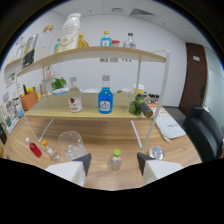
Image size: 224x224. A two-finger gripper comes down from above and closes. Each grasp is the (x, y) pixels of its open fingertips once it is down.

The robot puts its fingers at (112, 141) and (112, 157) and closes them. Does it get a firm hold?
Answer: No

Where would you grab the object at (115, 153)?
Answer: [[105, 164], [124, 151]]

